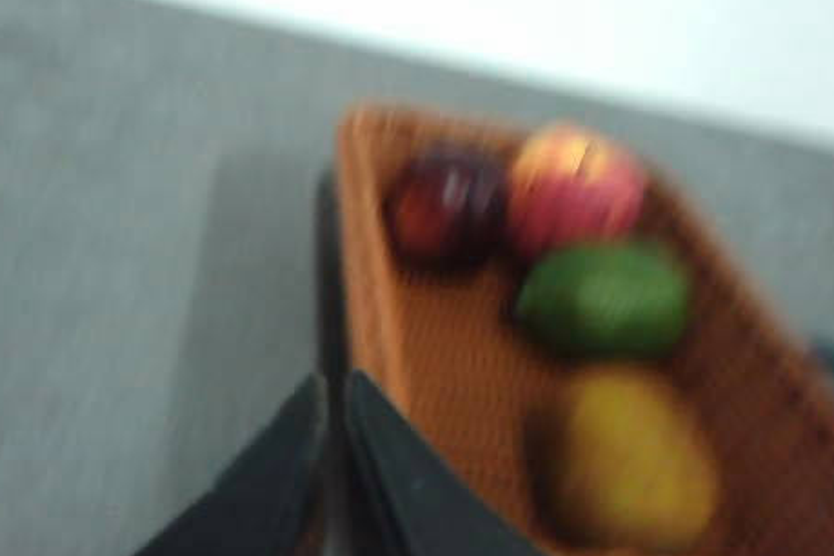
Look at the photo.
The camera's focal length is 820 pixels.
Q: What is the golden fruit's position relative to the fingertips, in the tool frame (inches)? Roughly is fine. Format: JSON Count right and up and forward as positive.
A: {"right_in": 4, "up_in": -4, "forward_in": 5}
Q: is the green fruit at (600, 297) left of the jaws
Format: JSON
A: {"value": false}
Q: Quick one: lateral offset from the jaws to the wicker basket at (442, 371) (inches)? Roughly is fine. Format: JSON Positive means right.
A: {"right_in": 2}
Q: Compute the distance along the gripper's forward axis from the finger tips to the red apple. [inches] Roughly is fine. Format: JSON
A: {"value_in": 11}
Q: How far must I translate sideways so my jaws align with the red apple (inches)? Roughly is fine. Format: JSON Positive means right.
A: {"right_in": 5}
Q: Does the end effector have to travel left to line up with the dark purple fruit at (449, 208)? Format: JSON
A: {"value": false}
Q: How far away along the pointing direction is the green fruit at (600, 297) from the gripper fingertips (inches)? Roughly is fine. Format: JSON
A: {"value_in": 9}
